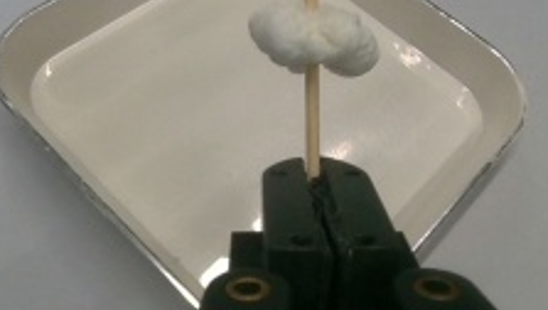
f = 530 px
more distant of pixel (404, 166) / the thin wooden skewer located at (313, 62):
pixel (404, 166)
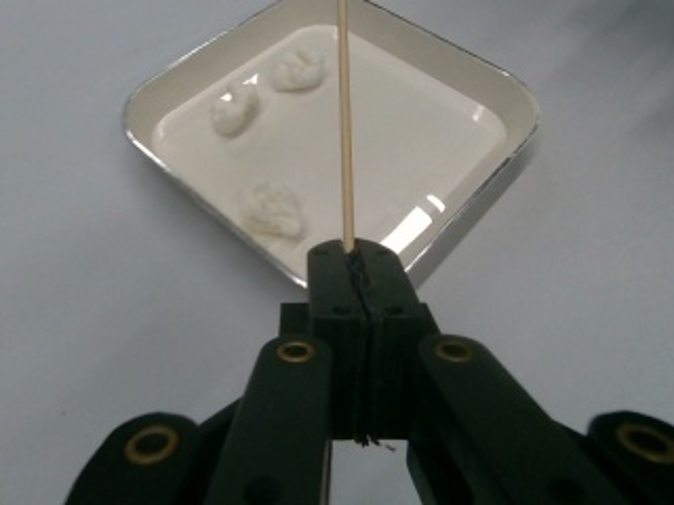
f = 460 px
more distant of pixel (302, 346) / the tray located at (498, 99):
the tray located at (498, 99)
